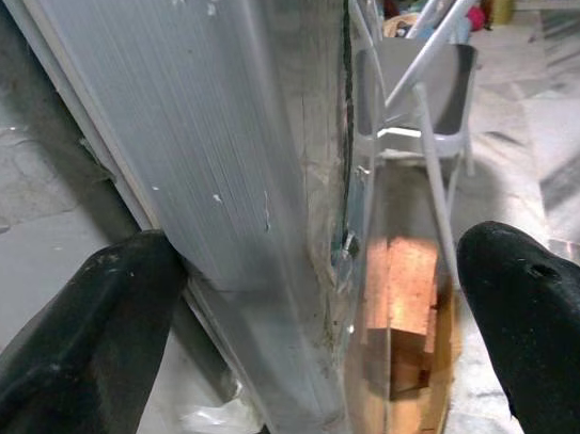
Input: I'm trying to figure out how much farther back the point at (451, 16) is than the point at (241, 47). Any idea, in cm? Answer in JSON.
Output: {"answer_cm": 52.2}
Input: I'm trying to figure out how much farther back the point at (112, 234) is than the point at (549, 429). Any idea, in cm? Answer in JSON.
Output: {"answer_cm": 2.7}
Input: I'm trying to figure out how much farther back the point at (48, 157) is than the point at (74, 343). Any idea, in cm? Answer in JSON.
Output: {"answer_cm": 2.1}
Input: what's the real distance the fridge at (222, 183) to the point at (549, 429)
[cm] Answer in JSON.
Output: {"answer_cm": 6.8}
